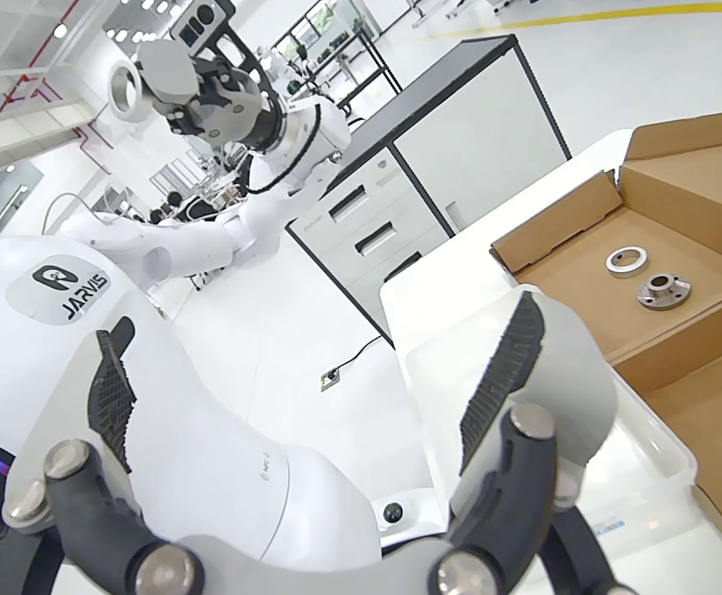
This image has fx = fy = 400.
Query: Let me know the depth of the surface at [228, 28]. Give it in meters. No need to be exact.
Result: 0.40 meters
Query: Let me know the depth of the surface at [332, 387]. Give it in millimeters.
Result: 2238 millimeters
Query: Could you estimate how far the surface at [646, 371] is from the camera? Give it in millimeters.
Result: 436 millimeters
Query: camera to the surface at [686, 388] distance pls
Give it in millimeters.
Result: 432 millimeters
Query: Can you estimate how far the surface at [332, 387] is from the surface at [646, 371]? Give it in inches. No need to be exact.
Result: 75 inches
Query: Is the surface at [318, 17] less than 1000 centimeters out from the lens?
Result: yep
